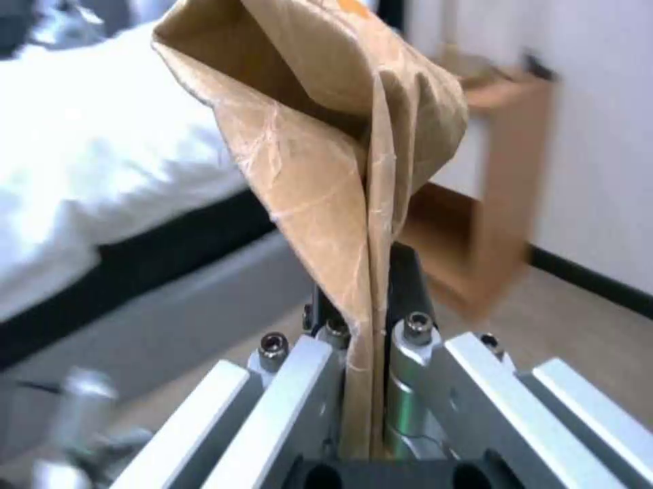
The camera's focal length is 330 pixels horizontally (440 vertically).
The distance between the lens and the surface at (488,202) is 1003 mm.
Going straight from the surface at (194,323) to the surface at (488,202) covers 891 mm.
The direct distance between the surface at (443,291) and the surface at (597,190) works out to 416 mm.
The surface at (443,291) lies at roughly 879 mm from the camera.
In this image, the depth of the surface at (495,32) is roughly 873 mm.
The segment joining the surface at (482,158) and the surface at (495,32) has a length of 253 mm.
